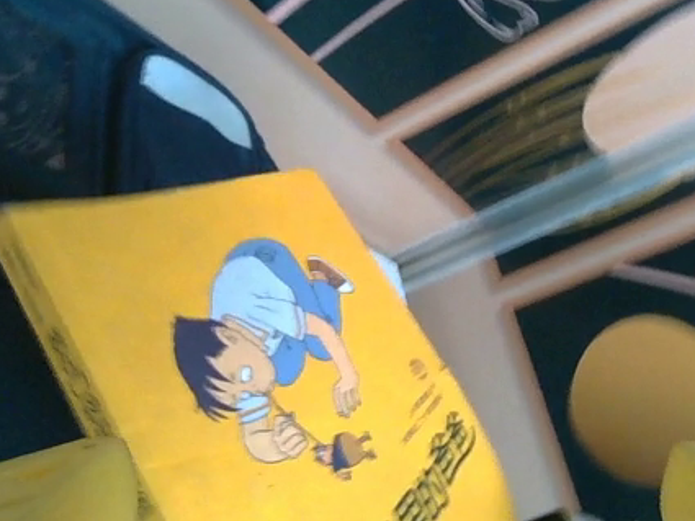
Q: Where along the depth axis is the book near [278, 412], counting from the camera, in inches? Answer in a sentence.
A: Its depth is about 8.6 inches.
Q: How far into the scene is pixel [643, 82], counting from the camera, in inches? Answer in a sentence.
A: It's about 24.9 inches away.
Q: Between the book near [278, 412] and pixel [381, 182], how far is it, in inches? Tell me briefly.
A: Best guess: 19.8 inches.
